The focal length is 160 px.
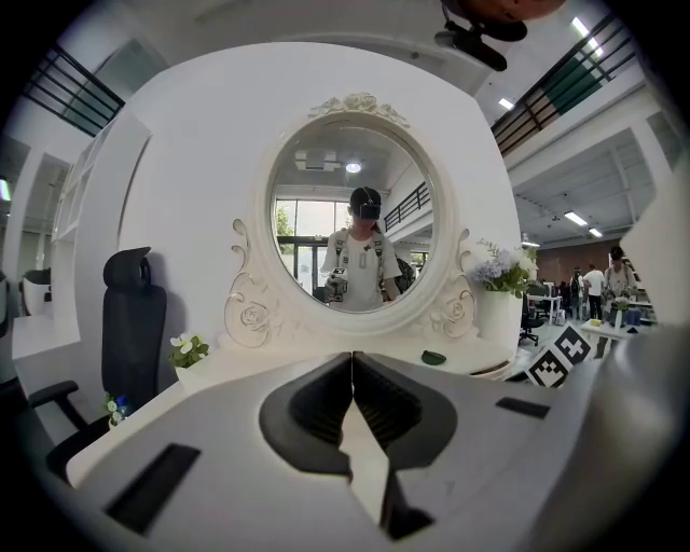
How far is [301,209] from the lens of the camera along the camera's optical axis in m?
0.39

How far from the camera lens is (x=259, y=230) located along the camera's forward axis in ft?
1.11

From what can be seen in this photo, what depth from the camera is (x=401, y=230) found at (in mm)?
414

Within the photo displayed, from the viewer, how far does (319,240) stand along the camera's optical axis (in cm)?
39.2

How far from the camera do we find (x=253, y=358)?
1.068ft

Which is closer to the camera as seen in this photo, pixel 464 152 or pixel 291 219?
pixel 291 219

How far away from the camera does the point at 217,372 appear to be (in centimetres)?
24.7

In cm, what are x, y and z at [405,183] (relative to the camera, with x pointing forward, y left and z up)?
(42.0, -16.8, 26.3)

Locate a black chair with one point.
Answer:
[132, 313]

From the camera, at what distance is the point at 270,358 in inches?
13.16

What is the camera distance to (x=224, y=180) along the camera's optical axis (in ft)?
1.06

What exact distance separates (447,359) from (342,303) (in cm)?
28.4

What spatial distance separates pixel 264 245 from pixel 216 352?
29.8 cm

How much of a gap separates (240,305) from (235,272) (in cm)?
7.9

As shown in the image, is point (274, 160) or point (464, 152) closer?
point (274, 160)

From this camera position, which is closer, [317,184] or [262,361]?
[262,361]

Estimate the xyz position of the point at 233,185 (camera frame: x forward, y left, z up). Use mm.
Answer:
(328, 286, 223)

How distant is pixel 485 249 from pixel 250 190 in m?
0.68

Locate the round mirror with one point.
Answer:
[352, 215]
